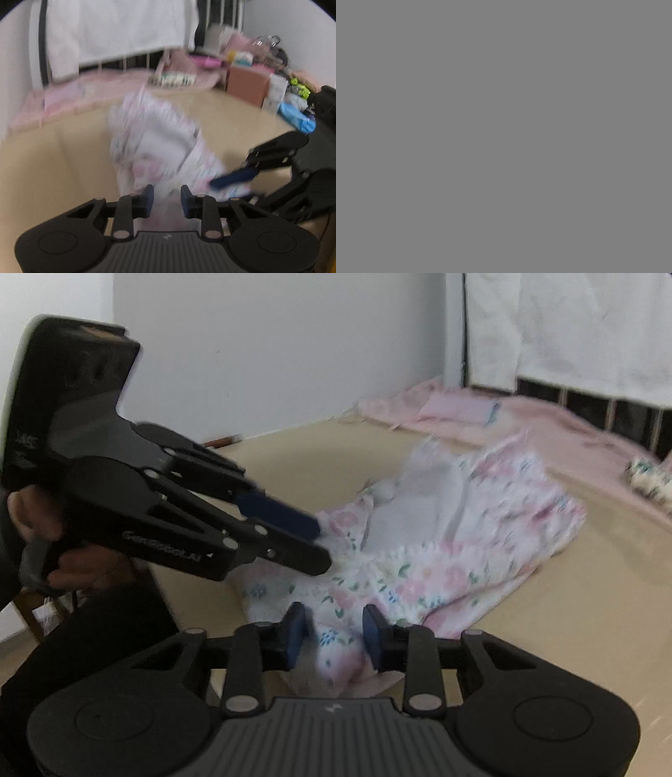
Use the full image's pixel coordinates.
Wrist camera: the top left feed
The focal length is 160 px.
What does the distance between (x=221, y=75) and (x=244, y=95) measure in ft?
0.59

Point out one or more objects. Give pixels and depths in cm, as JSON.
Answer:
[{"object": "blue packet", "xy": [296, 119], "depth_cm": 38.1}, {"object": "pink blanket", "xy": [94, 88], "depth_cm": 45.8}, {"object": "white sheet", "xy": [115, 27], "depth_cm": 50.2}, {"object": "rolled floral cloth", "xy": [172, 79], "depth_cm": 52.9}, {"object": "brown box", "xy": [248, 86], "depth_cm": 51.1}]

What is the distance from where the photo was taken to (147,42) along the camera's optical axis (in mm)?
588

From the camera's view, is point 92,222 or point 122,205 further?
point 122,205

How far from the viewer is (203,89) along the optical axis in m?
0.61

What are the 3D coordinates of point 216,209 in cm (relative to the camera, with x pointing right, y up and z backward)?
(2.8, -3.4, -8.5)

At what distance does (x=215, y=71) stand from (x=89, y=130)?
641 millimetres

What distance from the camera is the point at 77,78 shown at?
537 mm

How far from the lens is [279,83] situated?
0.41m

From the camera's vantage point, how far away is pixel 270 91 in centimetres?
44.7

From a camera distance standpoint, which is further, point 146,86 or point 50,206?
point 146,86

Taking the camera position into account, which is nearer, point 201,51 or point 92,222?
point 92,222

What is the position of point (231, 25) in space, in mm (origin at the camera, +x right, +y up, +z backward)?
(465, 929, -787)

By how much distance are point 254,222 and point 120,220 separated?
0.212 ft

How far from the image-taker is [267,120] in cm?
40.3

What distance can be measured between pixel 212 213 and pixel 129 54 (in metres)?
0.75

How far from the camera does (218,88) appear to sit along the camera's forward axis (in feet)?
2.20

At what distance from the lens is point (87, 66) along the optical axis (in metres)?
0.58
